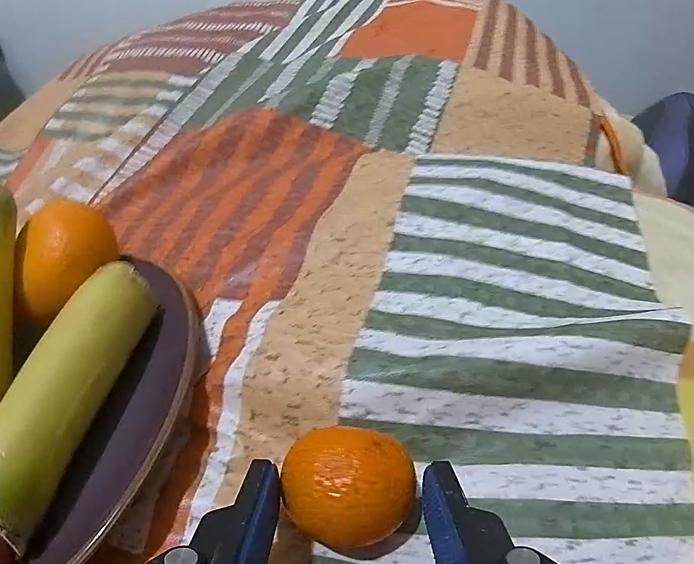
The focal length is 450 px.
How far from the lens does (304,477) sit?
0.10 meters

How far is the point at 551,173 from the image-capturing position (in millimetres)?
227

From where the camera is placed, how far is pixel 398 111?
31.9cm

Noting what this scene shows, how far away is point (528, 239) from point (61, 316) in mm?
198

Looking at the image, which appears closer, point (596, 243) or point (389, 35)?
point (596, 243)

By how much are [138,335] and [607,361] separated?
17.0cm

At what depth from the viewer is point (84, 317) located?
14.2 cm

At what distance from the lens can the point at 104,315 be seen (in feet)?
0.48

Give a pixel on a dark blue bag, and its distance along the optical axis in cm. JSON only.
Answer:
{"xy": [679, 146], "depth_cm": 92.4}

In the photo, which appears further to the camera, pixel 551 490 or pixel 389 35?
pixel 389 35

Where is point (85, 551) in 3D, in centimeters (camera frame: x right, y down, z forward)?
(-7.1, 6.8, 8.9)

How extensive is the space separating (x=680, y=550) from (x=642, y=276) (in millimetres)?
129

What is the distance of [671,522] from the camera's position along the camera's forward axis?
0.328 ft

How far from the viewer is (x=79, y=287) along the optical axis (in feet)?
0.52

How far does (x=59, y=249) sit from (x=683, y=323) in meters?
0.25

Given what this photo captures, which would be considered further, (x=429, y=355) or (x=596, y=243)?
(x=596, y=243)

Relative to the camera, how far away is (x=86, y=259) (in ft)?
0.56

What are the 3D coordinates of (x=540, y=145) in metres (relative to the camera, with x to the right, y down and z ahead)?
(0.148, -0.112, 0.319)
